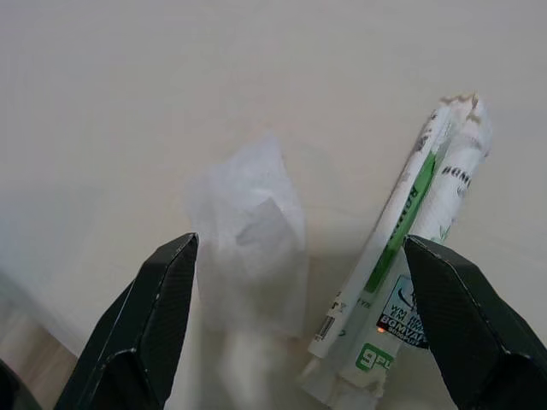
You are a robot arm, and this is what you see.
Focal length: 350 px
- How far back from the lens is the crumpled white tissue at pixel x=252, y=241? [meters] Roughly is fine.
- It's roughly 0.15 m from the lens.
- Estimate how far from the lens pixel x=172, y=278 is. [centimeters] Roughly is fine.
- About 8 cm.
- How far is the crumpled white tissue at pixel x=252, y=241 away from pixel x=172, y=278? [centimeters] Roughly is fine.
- 7 cm
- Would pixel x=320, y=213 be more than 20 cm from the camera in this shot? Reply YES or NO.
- NO
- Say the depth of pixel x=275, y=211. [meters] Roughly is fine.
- It's roughly 0.15 m from the lens.
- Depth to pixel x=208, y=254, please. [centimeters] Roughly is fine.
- Looks like 15 cm.
